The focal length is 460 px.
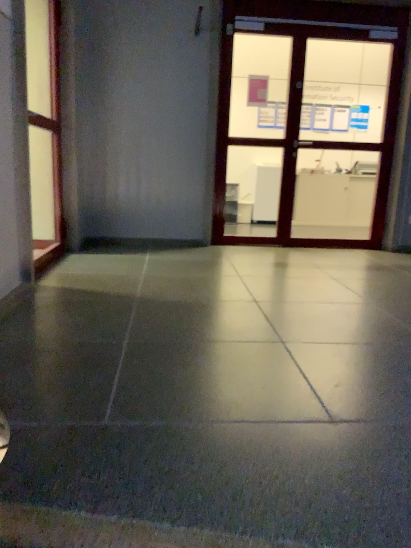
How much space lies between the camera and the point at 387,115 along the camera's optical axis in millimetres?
4672

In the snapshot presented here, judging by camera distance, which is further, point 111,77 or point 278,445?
point 111,77

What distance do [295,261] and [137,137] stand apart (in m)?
1.95

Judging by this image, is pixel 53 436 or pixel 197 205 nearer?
pixel 53 436

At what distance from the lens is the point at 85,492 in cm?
110

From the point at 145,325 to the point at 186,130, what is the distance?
2.75 meters

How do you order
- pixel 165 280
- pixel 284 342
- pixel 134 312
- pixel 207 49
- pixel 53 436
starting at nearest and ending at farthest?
pixel 53 436 → pixel 284 342 → pixel 134 312 → pixel 165 280 → pixel 207 49

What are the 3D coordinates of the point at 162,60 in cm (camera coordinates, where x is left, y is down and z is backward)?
(40, -197, -434)

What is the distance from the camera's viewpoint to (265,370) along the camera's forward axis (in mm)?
1823

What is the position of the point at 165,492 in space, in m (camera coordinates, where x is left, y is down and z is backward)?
(0.10, 0.54, -1.11)

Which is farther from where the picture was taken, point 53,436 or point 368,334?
point 368,334

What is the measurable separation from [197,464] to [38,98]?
11.9ft

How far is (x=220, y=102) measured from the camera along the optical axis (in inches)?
173

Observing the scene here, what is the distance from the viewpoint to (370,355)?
1998 mm

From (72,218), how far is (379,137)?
324cm

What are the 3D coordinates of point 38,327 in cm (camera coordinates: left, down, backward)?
(79, 28, -218)

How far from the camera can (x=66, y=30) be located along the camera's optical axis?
3.73 meters

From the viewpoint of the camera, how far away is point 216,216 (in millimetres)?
4684

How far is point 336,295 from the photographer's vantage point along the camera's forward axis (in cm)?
298

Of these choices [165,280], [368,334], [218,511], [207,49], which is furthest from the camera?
[207,49]

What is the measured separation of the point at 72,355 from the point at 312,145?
3654 mm

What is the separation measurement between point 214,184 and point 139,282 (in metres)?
1.80

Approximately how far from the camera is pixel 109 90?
4.36 metres
